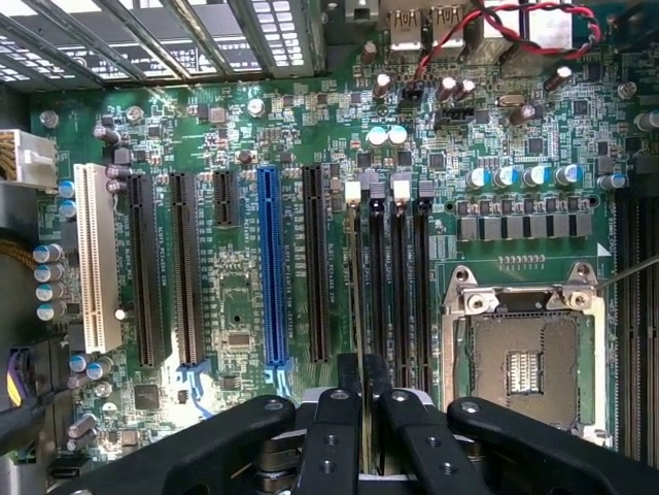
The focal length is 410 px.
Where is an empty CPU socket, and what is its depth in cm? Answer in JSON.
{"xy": [523, 361], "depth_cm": 19.1}
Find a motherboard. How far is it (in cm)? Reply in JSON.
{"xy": [237, 309], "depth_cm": 19.7}
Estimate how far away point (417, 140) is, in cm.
19.0
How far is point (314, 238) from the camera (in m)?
0.19
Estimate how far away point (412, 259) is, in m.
0.19
